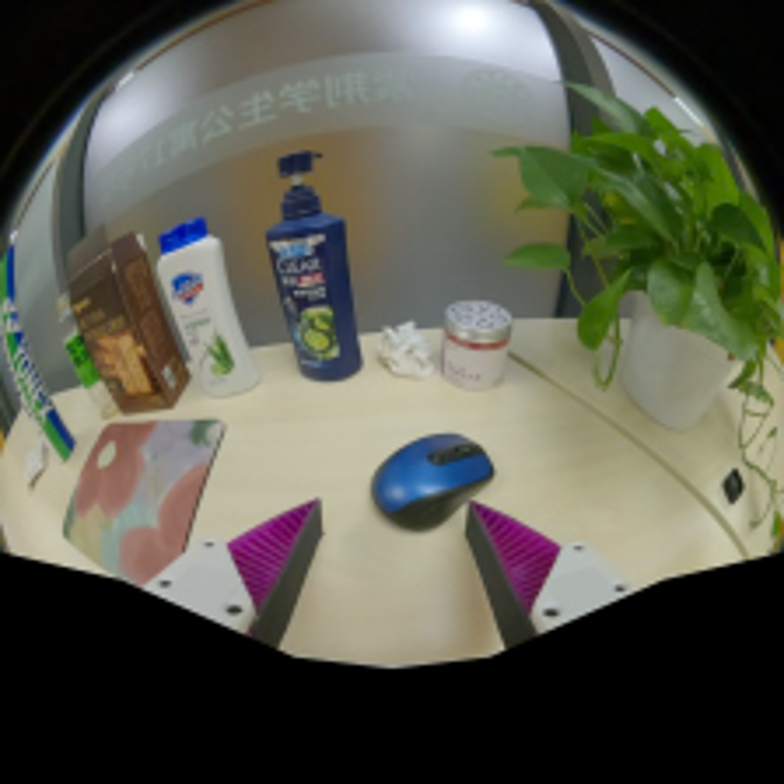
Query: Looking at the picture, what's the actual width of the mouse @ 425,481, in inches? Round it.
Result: Around 2 inches.
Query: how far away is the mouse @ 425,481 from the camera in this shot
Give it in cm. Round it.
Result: Around 19 centimetres.
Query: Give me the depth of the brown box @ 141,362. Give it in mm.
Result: Around 263 millimetres.
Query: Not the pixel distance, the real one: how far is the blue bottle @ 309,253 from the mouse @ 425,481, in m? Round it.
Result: Around 0.20 metres.
